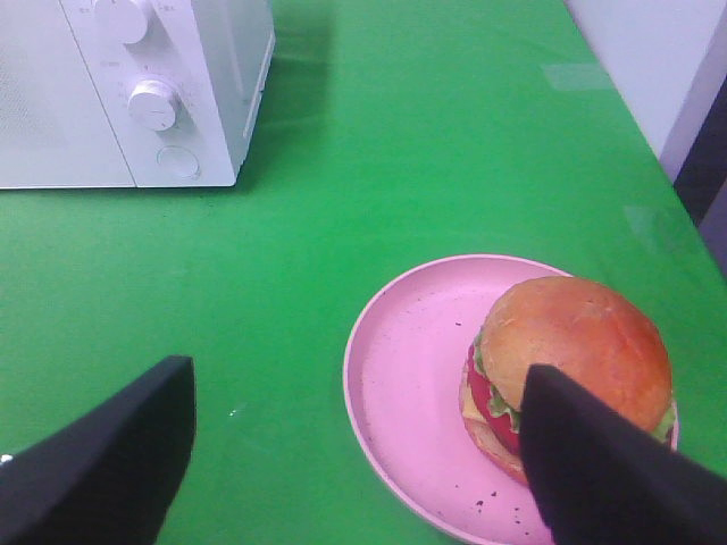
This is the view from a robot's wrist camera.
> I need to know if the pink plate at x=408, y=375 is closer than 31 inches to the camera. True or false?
True.
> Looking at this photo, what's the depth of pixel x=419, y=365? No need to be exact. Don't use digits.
Sixteen inches.
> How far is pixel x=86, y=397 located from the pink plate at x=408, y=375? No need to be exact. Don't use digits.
Nine inches.
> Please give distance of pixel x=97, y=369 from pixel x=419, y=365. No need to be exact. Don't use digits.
Nine inches.
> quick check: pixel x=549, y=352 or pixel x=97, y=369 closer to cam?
Pixel x=549, y=352.
